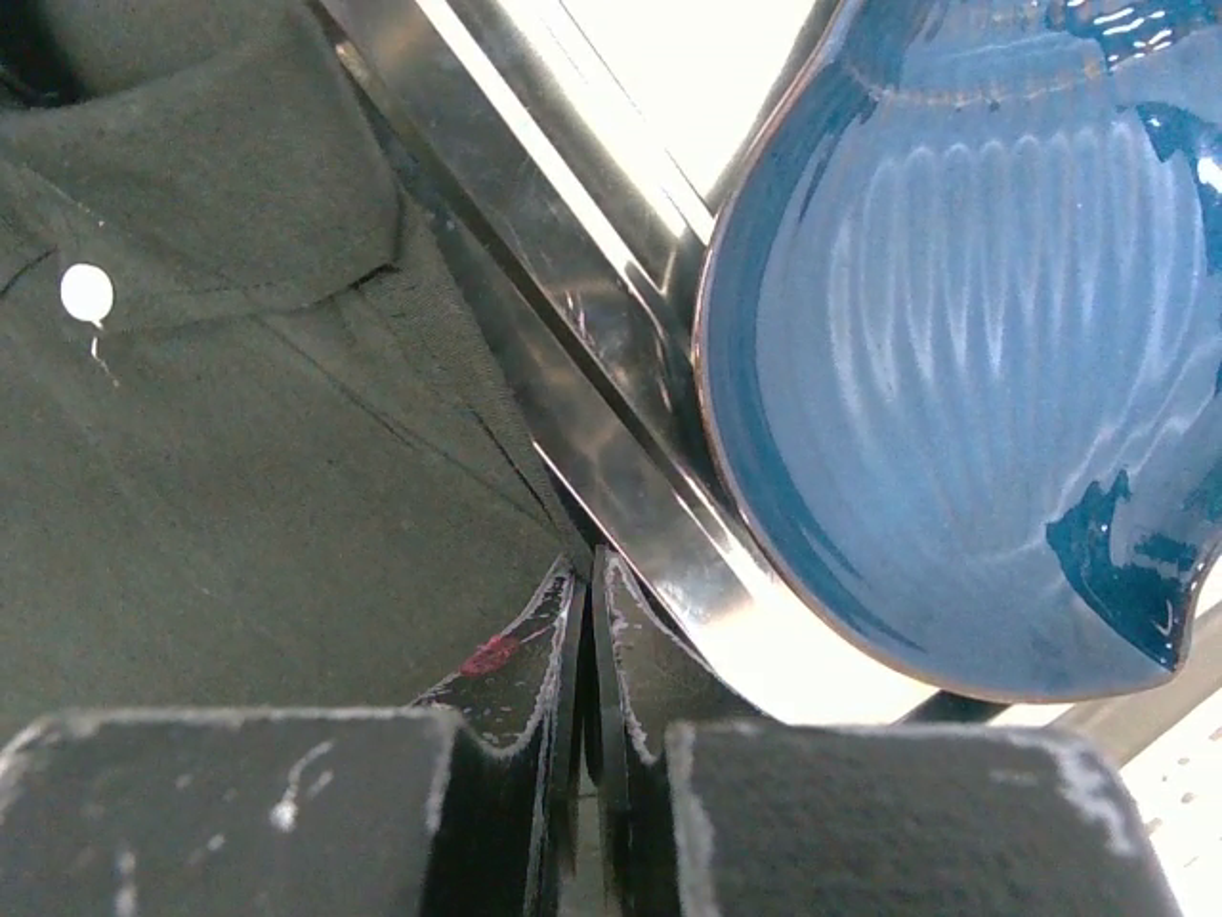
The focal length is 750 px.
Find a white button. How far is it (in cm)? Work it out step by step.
Location: (86, 291)
Opposite edges: (87, 264), (87, 321)
Apparent size = 321 - 264 = 57 px
True size ≈ 1.3 cm
Distance = focal length × true size / apparent size = 750 × 1.3 / 57 = 17.1 cm
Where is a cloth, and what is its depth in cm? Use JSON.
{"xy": [281, 501], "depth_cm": 18.2}
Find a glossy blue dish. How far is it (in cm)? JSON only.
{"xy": [961, 316], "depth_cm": 17.1}
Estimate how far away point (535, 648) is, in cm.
9.4
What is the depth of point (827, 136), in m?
0.160
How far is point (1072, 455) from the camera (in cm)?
17.8
